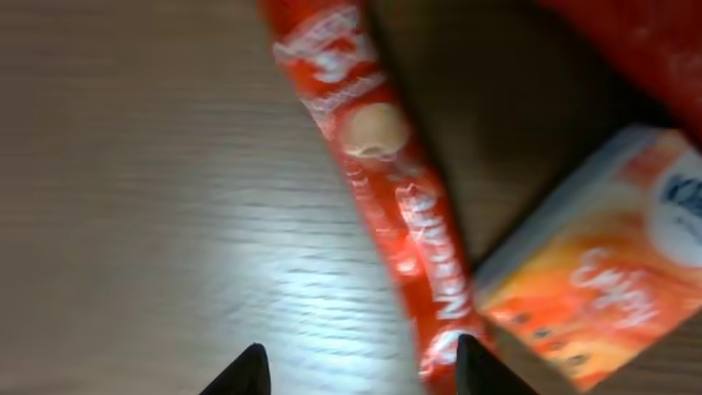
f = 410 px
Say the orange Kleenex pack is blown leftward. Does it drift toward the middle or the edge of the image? the middle
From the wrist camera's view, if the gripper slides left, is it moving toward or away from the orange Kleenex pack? away from
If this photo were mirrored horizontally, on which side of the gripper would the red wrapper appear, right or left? left
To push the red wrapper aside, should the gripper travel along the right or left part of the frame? right
